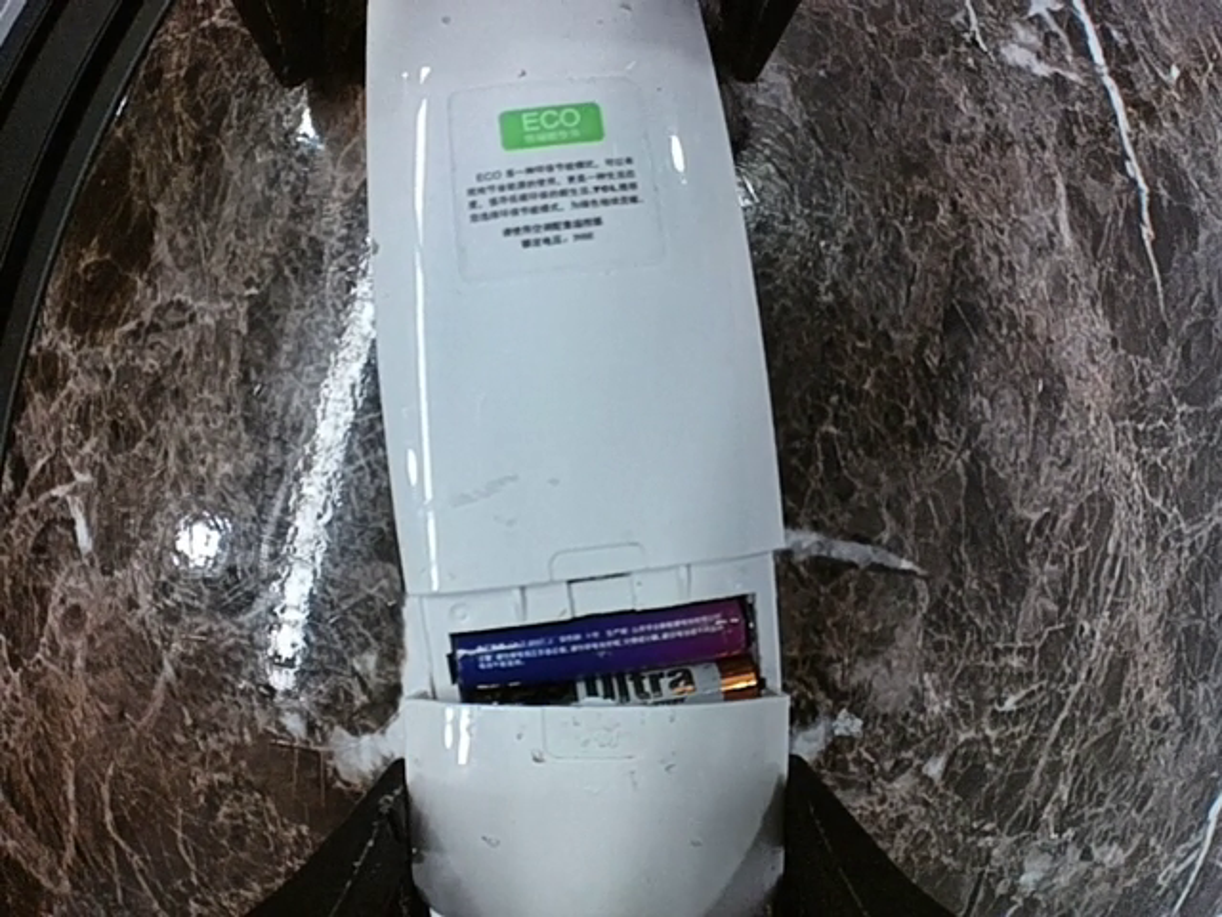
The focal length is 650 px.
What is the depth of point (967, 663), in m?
0.109
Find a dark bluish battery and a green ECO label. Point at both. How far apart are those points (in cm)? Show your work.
Dark bluish battery: pixel (566, 650), depth ~ 8.8 cm
Green ECO label: pixel (554, 125), depth ~ 8.6 cm
Difference in the image plane ~ 7.5 cm
Depth difference = 8.8 - 8.6 = 0.2 cm
Total distance = sqrt(difference in the image plane**2 + depth difference**2) = sqrt(7.5**2 + 0.2**2) = 7.5 cm
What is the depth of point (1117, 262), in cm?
11.3
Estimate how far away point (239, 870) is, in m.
0.099
